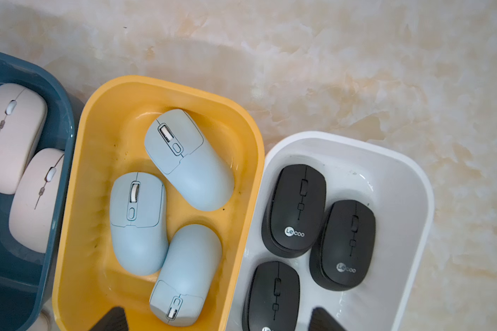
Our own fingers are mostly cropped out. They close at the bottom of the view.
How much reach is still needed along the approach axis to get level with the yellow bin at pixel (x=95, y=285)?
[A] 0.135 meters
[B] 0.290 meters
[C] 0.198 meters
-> A
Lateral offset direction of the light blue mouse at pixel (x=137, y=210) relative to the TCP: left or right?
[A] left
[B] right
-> A
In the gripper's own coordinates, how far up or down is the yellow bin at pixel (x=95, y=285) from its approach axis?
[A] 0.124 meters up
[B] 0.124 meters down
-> B
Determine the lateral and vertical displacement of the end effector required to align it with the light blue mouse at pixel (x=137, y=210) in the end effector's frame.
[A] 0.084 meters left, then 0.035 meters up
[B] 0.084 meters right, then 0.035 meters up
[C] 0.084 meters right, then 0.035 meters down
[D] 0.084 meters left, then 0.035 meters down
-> D
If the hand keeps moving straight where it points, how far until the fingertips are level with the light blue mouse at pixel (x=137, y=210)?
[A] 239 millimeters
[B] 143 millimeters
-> B
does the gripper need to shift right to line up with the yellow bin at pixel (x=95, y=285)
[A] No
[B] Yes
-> A
